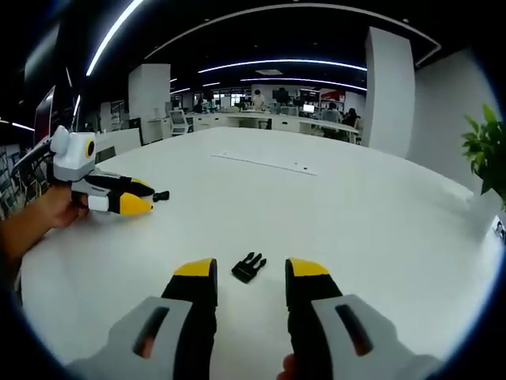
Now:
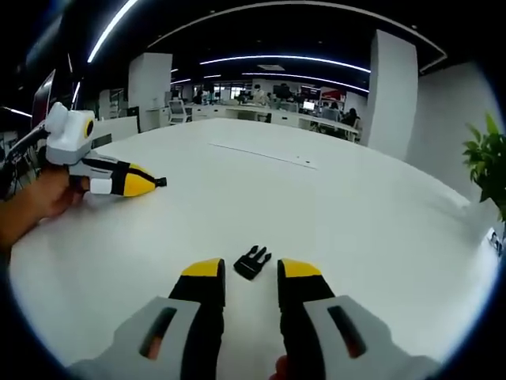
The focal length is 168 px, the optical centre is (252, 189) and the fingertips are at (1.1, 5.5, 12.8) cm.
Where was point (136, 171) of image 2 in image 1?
[136, 187]
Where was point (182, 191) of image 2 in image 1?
[184, 203]
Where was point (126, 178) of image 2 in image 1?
[121, 197]
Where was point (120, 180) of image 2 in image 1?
[116, 198]
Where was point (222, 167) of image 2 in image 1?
[222, 178]
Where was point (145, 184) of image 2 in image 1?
[140, 203]
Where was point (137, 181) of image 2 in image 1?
[131, 200]
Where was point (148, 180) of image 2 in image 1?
[142, 198]
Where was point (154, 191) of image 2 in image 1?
[156, 206]
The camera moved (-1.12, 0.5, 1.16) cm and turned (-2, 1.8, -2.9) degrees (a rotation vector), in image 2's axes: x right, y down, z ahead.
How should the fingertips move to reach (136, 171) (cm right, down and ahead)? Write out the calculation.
Match in image 1: (136, 187)
Lens distortion: too large to triangulate
Estimated depth: about 20.0 cm
Right of the camera: about -16.8 cm
Down from the camera: about -2.6 cm
Offset = (right, down, depth) - fingertips = (-16.8, -2.6, 20.0) - (1.1, 5.5, 12.8) = (-17.9, -8.1, 7.2) cm
Between the fingers? no
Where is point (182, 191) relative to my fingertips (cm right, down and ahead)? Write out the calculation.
Match in image 1: (184, 203)
Lens distortion: small
With the camera's turn undone = (184, 203) rotated by (2, -1.8, 2.9) degrees = (177, 194)
Disparity in x = 177 - 182 = -5 px, too small to triangulate
Estimated depth: about 22.7 cm
Right of the camera: about -10.1 cm
Down from the camera: about 0.2 cm
Offset = (right, down, depth) - fingertips = (-10.1, 0.2, 22.7) - (1.1, 5.5, 12.8) = (-11.2, -5.3, 9.9) cm
Between the fingers? no
